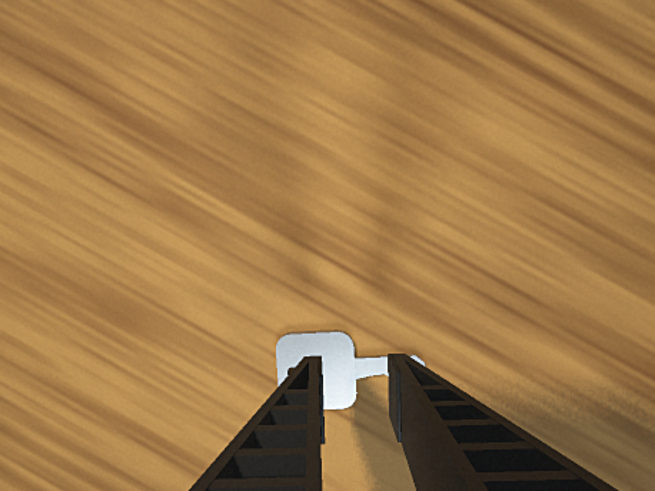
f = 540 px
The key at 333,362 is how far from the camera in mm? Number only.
187
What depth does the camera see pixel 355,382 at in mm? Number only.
188
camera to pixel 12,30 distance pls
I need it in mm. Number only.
182
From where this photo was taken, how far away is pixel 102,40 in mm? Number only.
182
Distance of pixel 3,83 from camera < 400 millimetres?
yes
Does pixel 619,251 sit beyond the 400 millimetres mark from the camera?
no
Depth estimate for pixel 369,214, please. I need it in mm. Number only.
186
